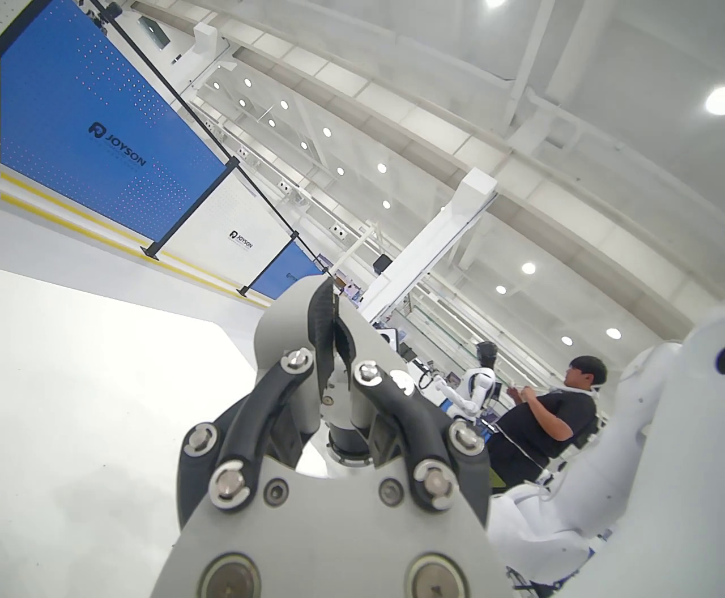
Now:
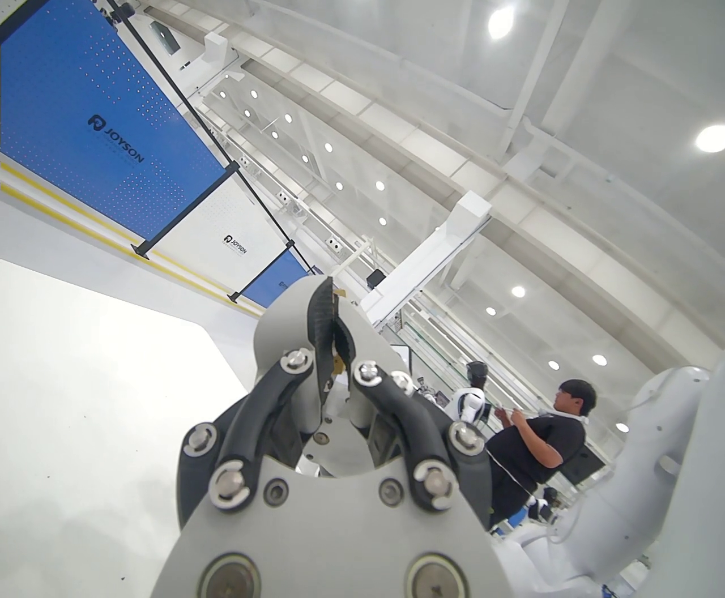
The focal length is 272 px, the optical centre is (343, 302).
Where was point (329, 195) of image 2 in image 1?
[330, 181]
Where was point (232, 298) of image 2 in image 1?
[242, 292]
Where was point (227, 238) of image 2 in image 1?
[233, 233]
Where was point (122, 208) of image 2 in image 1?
[129, 211]
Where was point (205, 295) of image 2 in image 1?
[216, 291]
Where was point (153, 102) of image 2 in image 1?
[149, 104]
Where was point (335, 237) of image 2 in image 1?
[339, 224]
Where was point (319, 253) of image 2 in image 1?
[324, 242]
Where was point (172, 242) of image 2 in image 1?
[180, 242]
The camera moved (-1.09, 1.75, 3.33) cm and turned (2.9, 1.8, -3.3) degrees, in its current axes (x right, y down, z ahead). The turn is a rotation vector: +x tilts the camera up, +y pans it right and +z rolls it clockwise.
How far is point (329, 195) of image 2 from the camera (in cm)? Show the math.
In image 1: (330, 181)
Lens distortion: small
Without the rotation = (330, 181) rotated by (-2.9, -1.8, 3.3) degrees = (328, 196)
Shift in x = 328 − 329 = -1 px, too small to triangulate
Estimated depth ≈ 778.3 cm
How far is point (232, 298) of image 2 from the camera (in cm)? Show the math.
In image 1: (242, 292)
Lens distortion: small
Without the rotation = (242, 292) rotated by (-2.9, -1.8, 3.3) degrees = (233, 300)
Shift in y = 300 − 298 = 2 px, too small to triangulate
Estimated depth ≈ 361.1 cm
